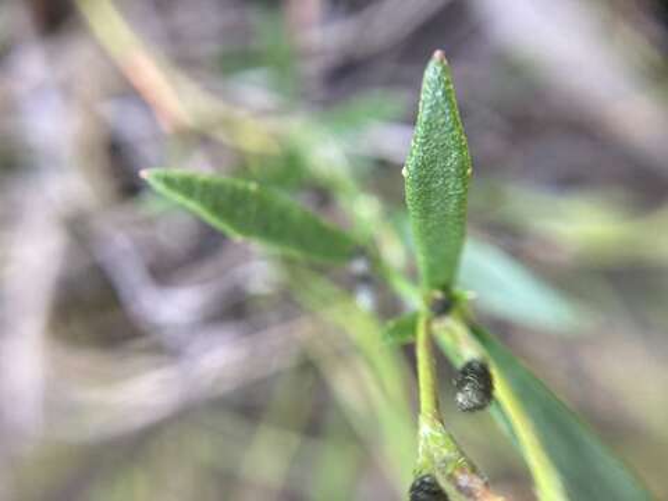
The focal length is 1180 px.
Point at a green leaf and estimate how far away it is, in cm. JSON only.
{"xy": [439, 180], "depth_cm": 7.0}
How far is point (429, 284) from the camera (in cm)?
8.0
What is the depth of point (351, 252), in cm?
9.0
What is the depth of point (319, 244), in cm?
8.7
